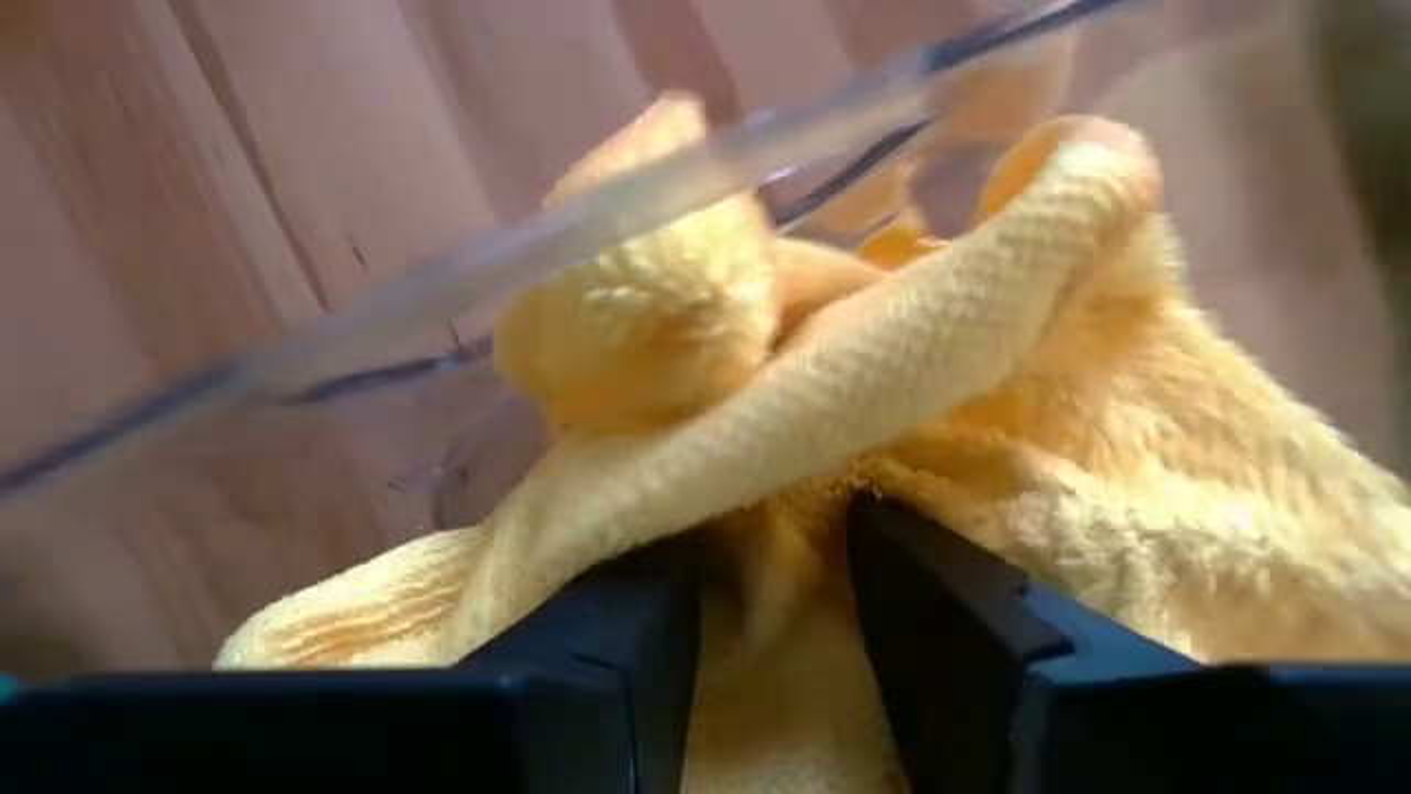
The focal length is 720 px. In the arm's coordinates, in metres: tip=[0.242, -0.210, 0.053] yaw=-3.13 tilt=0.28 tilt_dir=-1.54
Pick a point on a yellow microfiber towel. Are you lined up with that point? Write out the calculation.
Yellow microfiber towel: at (1054, 440)
Going straight down, the gripper lands at: (786, 520)
Offset right in the picture ≈ 0.034 m
Offset up in the picture ≈ 0.014 m
Picture right, in the arm's axes = (cos(yaw), sin(yaw)) = (cos(-3.13), sin(-3.13)) = (-1.000, -0.012)
Picture up, in the arm's axes = (-sin(yaw), cos(yaw)) = (0.012, -1.000)
Move = offset right × picture right + offset up × picture up = 0.034 × (-1.000, -0.012) + 0.014 × (0.012, -1.000) = (-0.034, -0.014) m
Goal = tip + move = (0.242, -0.210) + (-0.034, -0.014) = (0.208, -0.224) m
Distance to move = √((-0.034)² + (-0.014)²) = 0.037 m
Lined up (within 0.02 m)? 0.037 ≥ 0.02, so no
